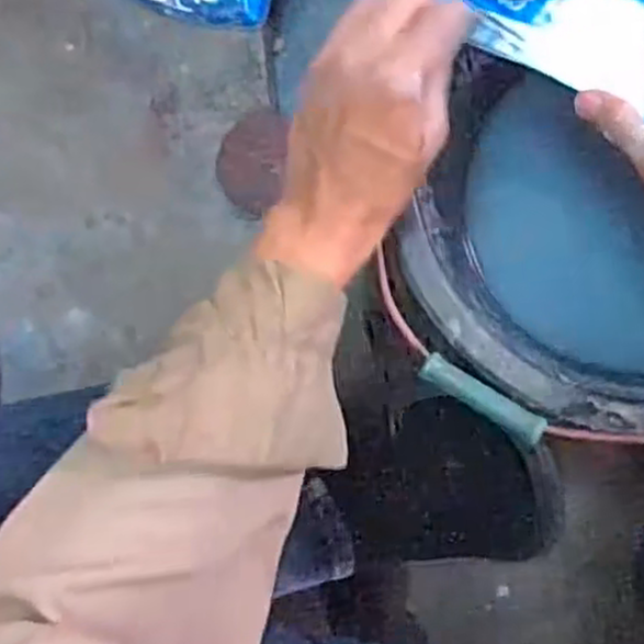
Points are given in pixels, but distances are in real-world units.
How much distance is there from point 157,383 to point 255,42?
1.496 feet

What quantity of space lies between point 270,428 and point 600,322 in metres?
0.303

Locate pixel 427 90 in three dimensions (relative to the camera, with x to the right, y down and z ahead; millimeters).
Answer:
(55, -120, 408)

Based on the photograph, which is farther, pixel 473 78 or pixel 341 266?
pixel 473 78

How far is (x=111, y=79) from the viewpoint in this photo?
30.60 inches

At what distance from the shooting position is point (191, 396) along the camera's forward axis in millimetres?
379

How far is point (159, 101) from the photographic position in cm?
76.1

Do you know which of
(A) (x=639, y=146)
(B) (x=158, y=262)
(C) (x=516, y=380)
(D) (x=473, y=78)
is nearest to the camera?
(A) (x=639, y=146)

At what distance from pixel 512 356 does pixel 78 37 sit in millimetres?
560

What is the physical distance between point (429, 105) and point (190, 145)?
37.8 centimetres

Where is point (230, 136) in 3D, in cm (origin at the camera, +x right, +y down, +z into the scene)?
(-7.7, -16.6, 73.1)

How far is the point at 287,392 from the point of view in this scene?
407 millimetres

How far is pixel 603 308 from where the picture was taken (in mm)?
585

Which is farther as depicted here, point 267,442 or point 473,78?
point 473,78

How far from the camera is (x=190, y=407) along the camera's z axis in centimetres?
37.6

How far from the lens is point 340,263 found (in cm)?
42.2

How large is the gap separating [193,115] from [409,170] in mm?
388

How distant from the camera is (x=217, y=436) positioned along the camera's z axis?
38.1 cm

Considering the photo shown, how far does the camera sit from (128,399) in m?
0.386

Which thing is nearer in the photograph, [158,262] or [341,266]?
[341,266]

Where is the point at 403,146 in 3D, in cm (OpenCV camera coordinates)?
(4.2, -9.0, 40.6)

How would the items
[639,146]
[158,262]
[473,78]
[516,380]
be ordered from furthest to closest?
[158,262] → [473,78] → [516,380] → [639,146]

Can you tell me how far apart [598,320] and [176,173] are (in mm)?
393
